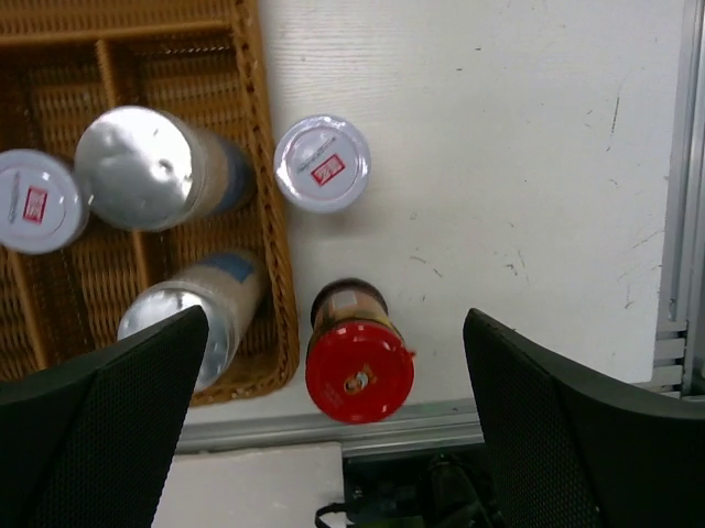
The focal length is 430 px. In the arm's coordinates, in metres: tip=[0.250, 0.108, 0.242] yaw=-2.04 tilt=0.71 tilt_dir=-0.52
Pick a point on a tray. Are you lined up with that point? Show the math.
Tray: pixel (187, 59)
Spot straight below the gripper: (333, 242)
Offset right in the image ≈ -0.114 m
Offset up in the image ≈ 0.143 m
Image right, in the arm's axes = (cos(yaw), sin(yaw)) = (cos(-2.04), sin(-2.04)) = (-0.452, -0.892)
Image up, in the arm's axes = (-sin(yaw), cos(yaw)) = (0.892, -0.452)
Move = offset right × image right + offset up × image up = -0.114 × (-0.452, -0.892) + 0.143 × (0.892, -0.452) = (0.179, 0.037) m
Goal = tip + move = (0.250, 0.108) + (0.179, 0.037) = (0.429, 0.145) m
Length of the move = √(0.179² + 0.037²) = 0.183 m
Lined up (within 0.02 m)? 0.183 ≥ 0.02, so no
